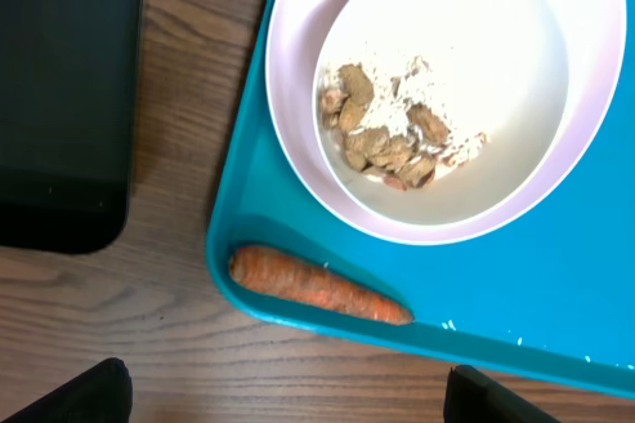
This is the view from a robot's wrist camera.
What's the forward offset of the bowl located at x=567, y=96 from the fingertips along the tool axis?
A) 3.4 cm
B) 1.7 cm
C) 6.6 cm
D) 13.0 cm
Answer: D)
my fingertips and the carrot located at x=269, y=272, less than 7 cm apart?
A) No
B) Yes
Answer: A)
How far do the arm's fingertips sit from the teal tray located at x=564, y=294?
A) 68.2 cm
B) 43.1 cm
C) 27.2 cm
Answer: C)
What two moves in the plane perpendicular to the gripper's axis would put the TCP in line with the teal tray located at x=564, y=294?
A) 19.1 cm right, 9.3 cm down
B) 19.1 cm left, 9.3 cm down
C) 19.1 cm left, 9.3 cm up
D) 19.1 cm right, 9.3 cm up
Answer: A)
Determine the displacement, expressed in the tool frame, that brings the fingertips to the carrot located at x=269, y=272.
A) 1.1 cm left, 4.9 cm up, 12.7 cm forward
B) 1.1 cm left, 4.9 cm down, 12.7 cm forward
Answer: B)
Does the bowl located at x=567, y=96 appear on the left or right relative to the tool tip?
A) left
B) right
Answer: B)
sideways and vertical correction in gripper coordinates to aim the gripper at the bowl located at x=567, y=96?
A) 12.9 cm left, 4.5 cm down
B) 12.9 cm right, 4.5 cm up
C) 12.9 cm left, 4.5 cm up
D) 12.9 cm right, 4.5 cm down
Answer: B)
